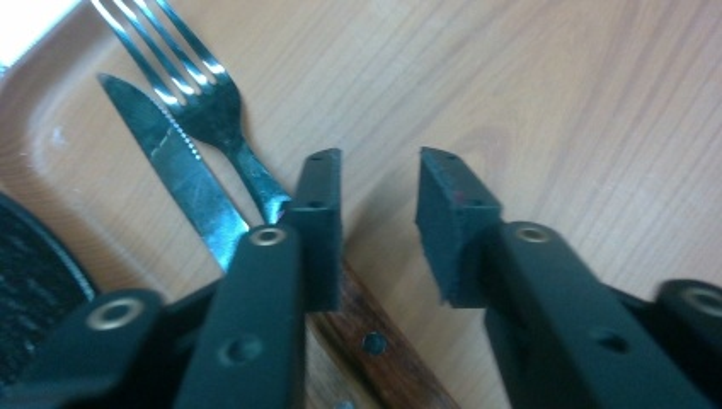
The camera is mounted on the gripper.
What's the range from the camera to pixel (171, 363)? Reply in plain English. Along the camera's viewing axis, pixel (171, 363) is 6.3 cm out.
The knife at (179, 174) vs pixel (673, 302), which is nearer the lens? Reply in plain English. Between the knife at (179, 174) and pixel (673, 302), the one that comes first in depth is pixel (673, 302).
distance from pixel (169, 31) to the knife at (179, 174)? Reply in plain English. Straight-line distance, pixel (169, 31) to the knife at (179, 174): 6.0 cm.
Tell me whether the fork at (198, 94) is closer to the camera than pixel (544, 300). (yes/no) No.
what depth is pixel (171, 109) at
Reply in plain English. Pixel (171, 109) sits 13.3 cm from the camera.
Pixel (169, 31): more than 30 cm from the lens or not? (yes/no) No.
